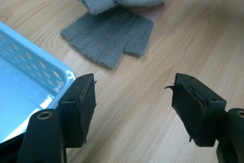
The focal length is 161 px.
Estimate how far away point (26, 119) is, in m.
0.177
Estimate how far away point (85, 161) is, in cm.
17.0
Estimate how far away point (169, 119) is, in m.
0.203
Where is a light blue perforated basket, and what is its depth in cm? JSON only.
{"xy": [22, 55], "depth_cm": 14.4}
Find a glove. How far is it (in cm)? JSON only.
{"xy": [110, 35], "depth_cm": 23.3}
